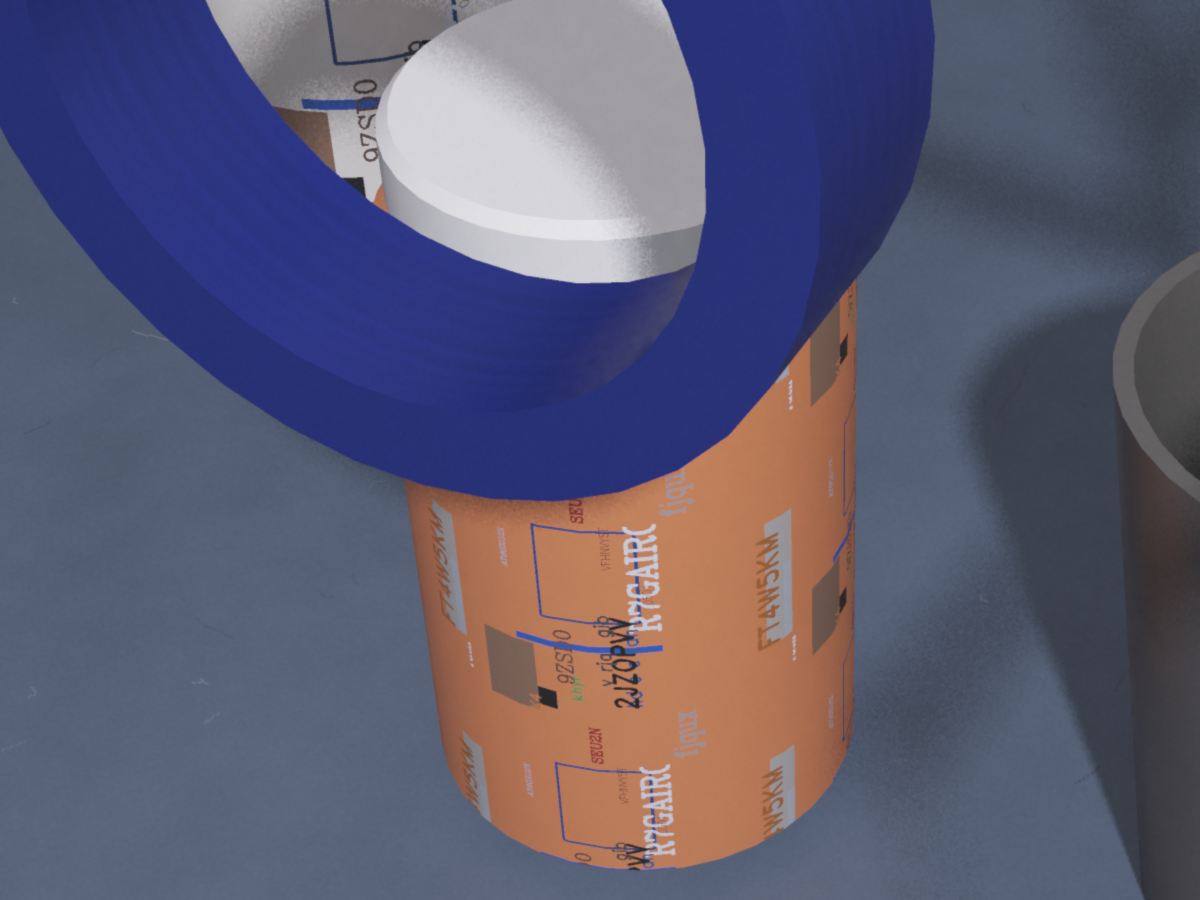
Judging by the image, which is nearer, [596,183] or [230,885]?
[596,183]

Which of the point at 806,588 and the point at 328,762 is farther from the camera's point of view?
the point at 328,762

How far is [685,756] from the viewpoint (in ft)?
1.37

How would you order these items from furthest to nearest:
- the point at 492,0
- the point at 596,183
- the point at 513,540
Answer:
the point at 492,0, the point at 513,540, the point at 596,183

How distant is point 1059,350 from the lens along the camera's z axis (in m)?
0.55

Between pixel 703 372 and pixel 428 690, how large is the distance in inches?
9.98

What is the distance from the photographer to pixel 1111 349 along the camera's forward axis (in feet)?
1.79

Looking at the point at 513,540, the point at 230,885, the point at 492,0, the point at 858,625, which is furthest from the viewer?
the point at 492,0

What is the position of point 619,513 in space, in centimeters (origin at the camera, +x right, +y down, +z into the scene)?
(0.3, 1.0, 38.2)

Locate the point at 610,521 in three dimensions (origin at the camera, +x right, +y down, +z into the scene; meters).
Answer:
(0.002, 0.011, 0.384)

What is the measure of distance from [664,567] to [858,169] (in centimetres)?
17.4

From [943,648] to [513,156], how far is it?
15.8 cm

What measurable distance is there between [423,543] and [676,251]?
83 mm

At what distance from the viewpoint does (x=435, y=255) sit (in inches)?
10.91

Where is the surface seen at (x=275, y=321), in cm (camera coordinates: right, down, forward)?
(-3.4, -1.3, 26.6)

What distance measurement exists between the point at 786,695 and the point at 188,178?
7.17 inches

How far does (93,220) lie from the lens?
0.27 meters

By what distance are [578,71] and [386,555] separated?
0.501 feet

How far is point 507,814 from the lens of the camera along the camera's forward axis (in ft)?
1.44

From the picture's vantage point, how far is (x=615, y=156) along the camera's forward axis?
366mm

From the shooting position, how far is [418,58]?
39.0 centimetres

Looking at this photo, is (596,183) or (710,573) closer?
(596,183)

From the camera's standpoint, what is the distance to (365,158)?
0.53 meters
